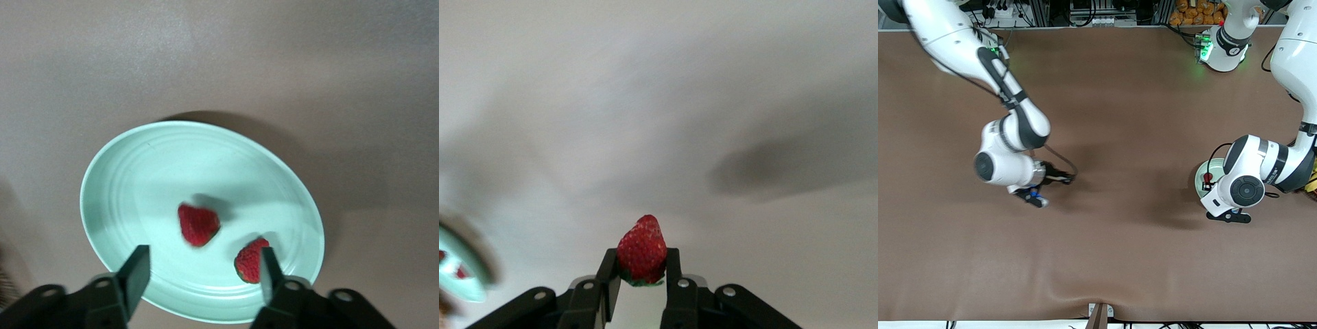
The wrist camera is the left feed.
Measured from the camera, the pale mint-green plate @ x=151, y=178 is 22.2 cm away.
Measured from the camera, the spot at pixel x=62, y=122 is 22.1 cm away.
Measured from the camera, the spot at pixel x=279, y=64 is 17.0 cm away.
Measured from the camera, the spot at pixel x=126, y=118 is 20.8 cm away.
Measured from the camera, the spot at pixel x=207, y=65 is 17.8 cm away.
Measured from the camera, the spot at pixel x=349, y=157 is 18.6 cm away.
